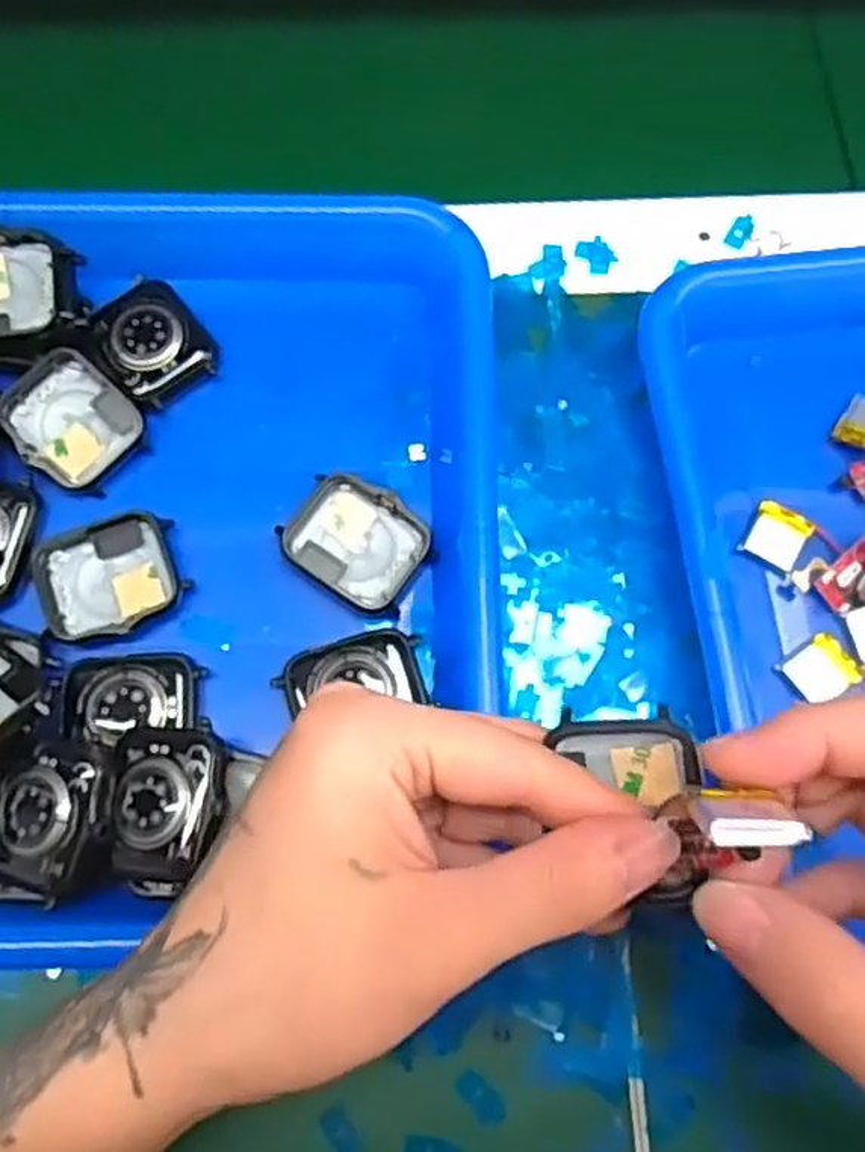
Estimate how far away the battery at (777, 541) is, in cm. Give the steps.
Opposite edges: (751, 521), (803, 549)
True size ≈ 2.0 cm
Size in pixels = √((803 − 751)² + (549 − 521)²) = 59 px
Focal length ≈ 920 px
Depth = focal length × true size / size in pixels = 920 × 2.0 / 59 = 31.2 cm
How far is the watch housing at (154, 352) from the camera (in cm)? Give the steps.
Opposite edges: (120, 296), (182, 388)
True size ≈ 3.9 cm
Size in pixels = √((182 − 120)² + (388 − 296)²) = 111 px
Depth = focal length × true size / size in pixels = 920 × 3.9 / 111 = 32.3 cm
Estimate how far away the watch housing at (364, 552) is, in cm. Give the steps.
Opposite edges: (304, 501), (412, 579)
True size ≈ 4.5 cm
Size in pixels = √((412 − 304)² + (579 − 501)²) = 133 px
Depth = focal length × true size / size in pixels = 920 × 4.5 / 133 = 31.1 cm
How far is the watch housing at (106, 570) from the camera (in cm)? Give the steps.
Opposite edges: (38, 598), (174, 560)
True size ≈ 4.6 cm
Size in pixels = √((174 − 38)² + (598 − 560)²) = 141 px
Depth = focal length × true size / size in pixels = 920 × 4.6 / 141 = 30.0 cm
